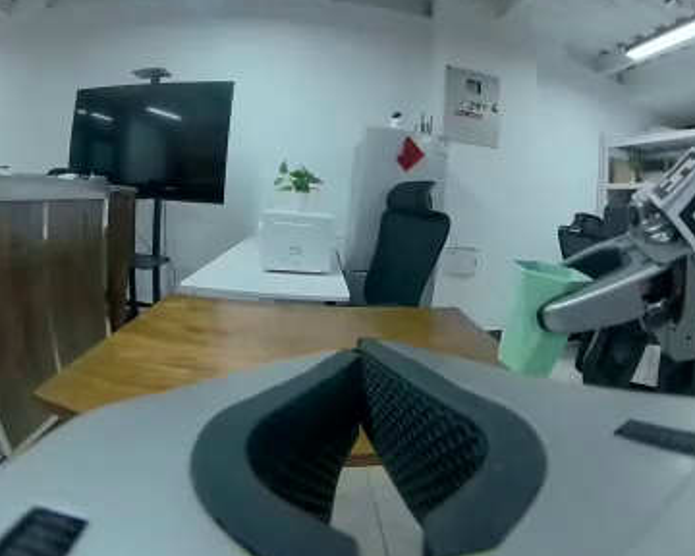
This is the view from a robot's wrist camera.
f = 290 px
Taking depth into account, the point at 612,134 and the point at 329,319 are 356 centimeters apart.
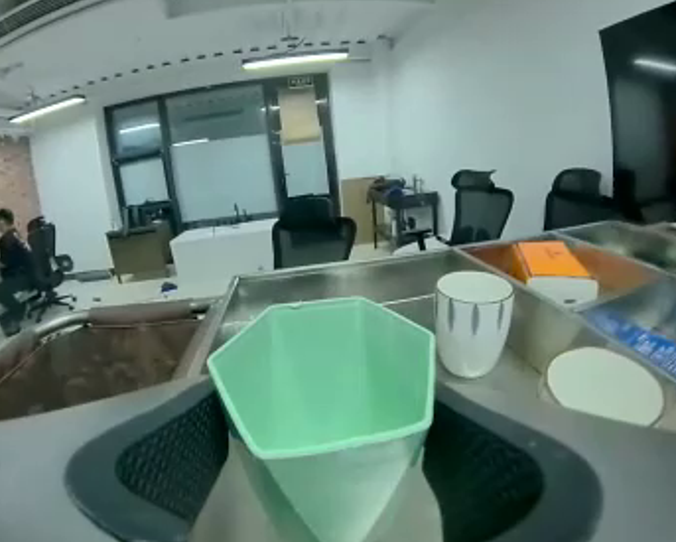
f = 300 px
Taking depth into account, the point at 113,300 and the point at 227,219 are 197 centimeters apart.
